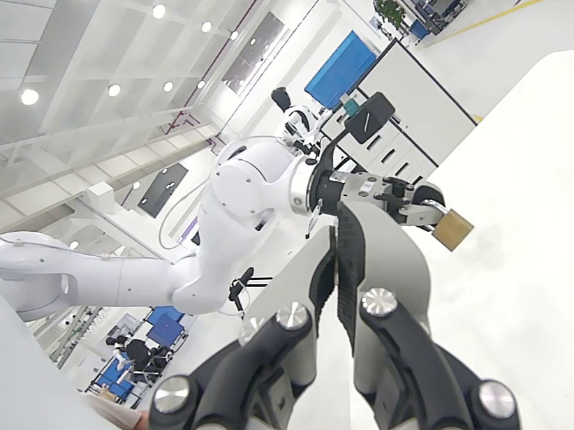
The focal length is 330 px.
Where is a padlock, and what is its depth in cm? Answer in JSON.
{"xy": [454, 230], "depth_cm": 37.8}
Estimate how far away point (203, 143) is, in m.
6.32
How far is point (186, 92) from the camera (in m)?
6.09
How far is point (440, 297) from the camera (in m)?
0.42
